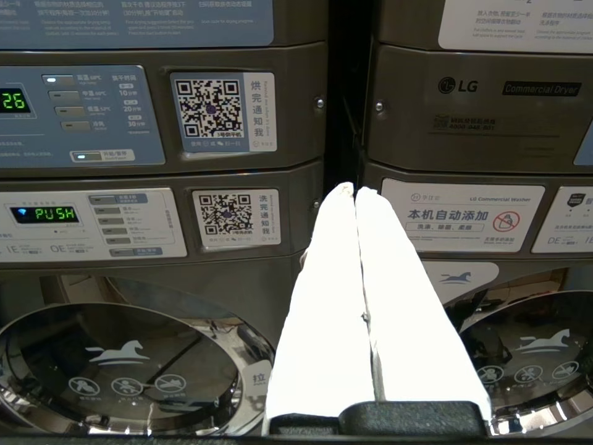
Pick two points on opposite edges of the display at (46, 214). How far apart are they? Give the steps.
Real size ≈ 7.1 cm
Endpoints: (13, 215), (75, 214)
Apparent size = sqrt((75 - 13)^2 + (215 - 214)^2) = 62 px
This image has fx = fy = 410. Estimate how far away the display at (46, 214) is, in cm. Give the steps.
Depth = focal length * real size / apparent size = 410 * 7.1 / 62 = 47.0 cm
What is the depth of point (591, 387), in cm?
80.0
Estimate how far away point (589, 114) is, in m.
0.41
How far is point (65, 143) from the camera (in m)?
0.41
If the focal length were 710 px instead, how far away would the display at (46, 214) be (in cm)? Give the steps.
Depth = focal length * real size / apparent size = 710 * 7.1 / 62 = 81.3 cm
